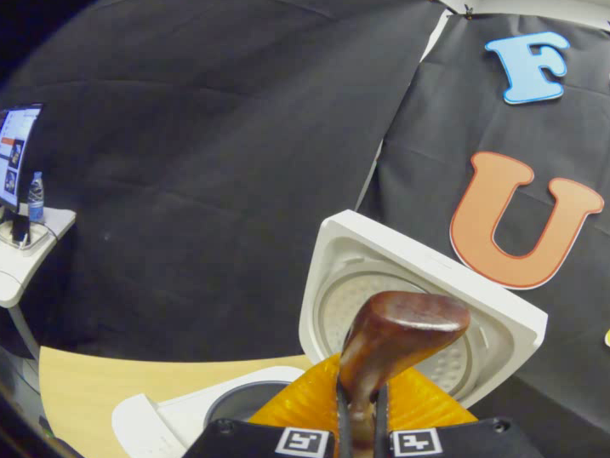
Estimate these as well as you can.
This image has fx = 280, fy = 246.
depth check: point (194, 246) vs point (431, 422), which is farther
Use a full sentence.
In terms of distance to the camera, between point (194, 246) and point (431, 422) the larger belongs to point (194, 246).
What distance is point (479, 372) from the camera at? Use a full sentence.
Seen from the camera, point (479, 372) lies at a depth of 15.6 cm.
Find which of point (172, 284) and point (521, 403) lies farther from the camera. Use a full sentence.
Looking at point (172, 284) and point (521, 403), the one further back is point (172, 284).
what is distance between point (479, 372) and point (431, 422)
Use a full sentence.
A string stretched from point (479, 372) to point (431, 422) would measure 13.9 cm.
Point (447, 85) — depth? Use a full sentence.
Point (447, 85) is at a depth of 53.7 cm.
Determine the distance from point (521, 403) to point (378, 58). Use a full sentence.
The distance separating point (521, 403) and point (378, 58) is roughly 100.2 cm.
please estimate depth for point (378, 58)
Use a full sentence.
The depth at point (378, 58) is 59.4 cm.
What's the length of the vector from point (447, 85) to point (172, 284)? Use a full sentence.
The direct distance between point (447, 85) and point (172, 284) works out to 110.3 cm.
